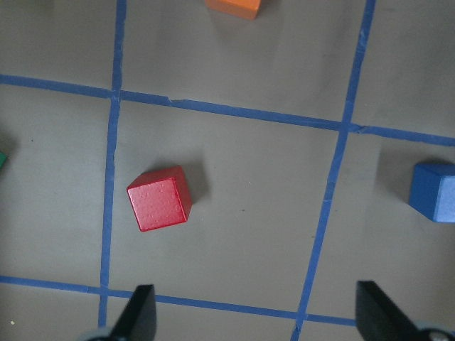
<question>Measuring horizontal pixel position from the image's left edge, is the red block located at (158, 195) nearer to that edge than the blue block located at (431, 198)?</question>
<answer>Yes</answer>
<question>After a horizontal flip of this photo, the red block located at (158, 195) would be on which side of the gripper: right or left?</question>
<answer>Right</answer>
